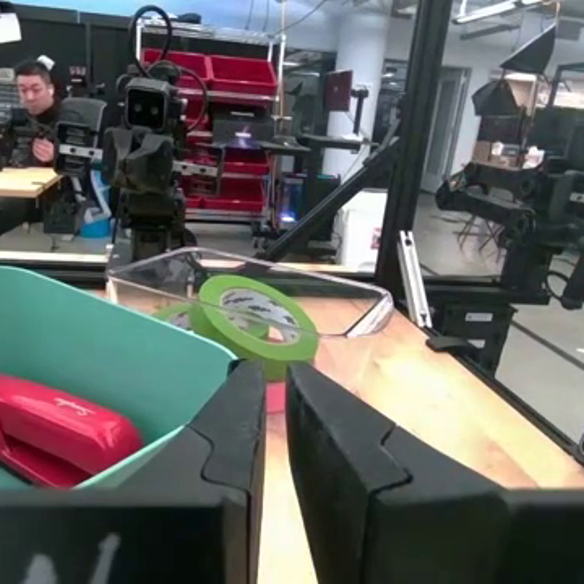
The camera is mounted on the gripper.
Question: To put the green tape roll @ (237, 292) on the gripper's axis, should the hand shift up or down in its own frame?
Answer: In the end effector's frame, pointing straight at the green tape roll @ (237, 292) requires the gripper to move down.

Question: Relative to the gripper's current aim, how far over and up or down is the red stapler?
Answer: Adjust 12.1 cm to the left and 13.9 cm down.

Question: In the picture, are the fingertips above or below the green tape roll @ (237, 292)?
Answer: The fingertips appear below the green tape roll @ (237, 292) in the picture.

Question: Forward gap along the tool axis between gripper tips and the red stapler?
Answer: 18.1 cm forward.

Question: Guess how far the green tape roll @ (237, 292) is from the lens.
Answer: 51.5 cm.

